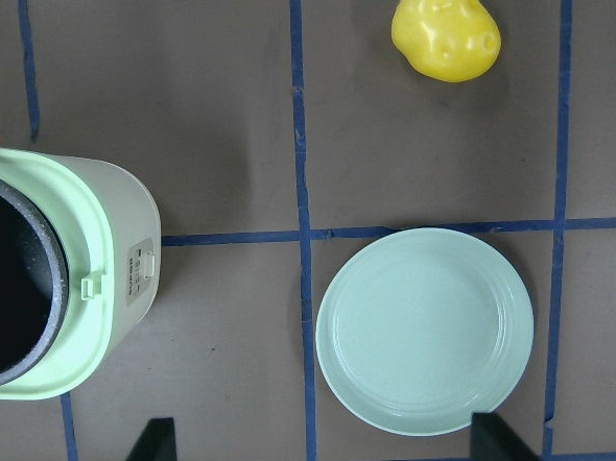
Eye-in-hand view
camera range to the green plate near (424,322) - 462 millimeters
wrist cam up-down from the gripper axis to the yellow pepper near (447,39) - 205 millimeters up
fingers to the yellow pepper near (447,39) forward along the tool axis - 242 millimeters
sideways alignment to the yellow pepper near (447,39) - 117 millimeters to the right
fingertip-to-green plate near (424,322) lateral offset - 121 millimeters to the right
